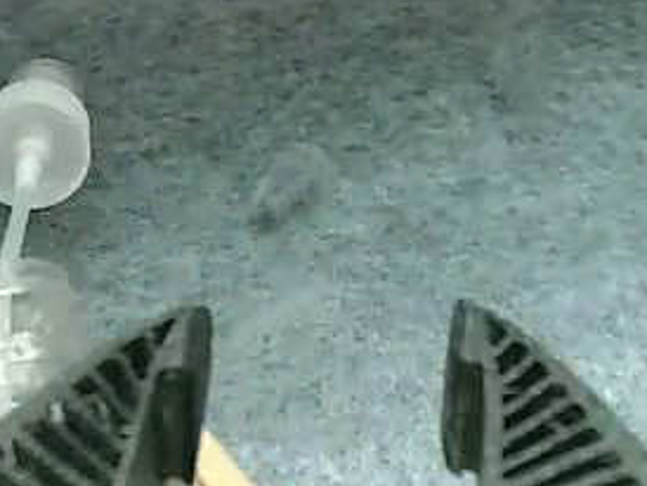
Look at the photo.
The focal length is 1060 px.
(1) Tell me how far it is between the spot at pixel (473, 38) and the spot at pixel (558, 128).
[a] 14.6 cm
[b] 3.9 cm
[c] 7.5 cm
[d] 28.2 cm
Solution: b
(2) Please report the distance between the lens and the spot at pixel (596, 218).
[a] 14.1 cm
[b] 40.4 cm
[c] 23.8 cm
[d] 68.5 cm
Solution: c
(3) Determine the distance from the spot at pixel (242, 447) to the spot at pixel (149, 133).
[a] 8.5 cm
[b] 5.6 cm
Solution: a
